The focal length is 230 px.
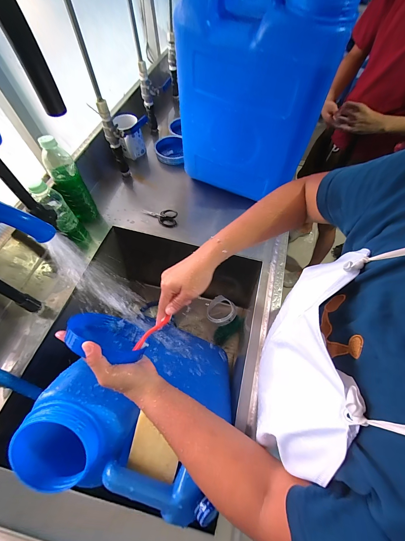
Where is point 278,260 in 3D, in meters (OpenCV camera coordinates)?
(0.206, -0.027, 0.589)

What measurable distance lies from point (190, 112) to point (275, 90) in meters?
0.198

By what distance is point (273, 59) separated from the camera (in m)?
0.404

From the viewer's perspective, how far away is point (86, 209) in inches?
25.36

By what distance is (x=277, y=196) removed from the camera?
38.2 cm

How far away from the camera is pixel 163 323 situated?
15.43 inches

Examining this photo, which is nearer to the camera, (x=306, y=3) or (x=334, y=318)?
(x=334, y=318)

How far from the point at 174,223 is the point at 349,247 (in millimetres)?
472

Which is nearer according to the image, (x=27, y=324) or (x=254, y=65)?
(x=254, y=65)

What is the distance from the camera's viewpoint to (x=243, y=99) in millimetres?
472

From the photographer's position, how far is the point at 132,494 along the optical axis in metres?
0.321

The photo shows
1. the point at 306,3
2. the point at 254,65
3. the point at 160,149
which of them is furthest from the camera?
the point at 160,149

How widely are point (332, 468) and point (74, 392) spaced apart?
1.165 feet

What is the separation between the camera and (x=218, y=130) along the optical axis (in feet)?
1.805

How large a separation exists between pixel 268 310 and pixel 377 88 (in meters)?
0.859

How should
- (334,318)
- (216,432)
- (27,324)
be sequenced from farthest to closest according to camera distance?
1. (27,324)
2. (216,432)
3. (334,318)

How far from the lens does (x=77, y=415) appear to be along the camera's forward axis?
35.2cm

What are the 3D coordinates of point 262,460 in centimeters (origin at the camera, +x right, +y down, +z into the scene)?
(7.9, 23.9, 28.4)

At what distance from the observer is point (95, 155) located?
712 millimetres

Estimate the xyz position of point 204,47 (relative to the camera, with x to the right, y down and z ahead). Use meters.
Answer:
(0.008, -0.419, 0.435)

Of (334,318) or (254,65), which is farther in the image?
(254,65)

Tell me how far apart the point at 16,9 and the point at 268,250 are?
0.532 m

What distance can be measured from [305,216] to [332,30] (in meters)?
0.302
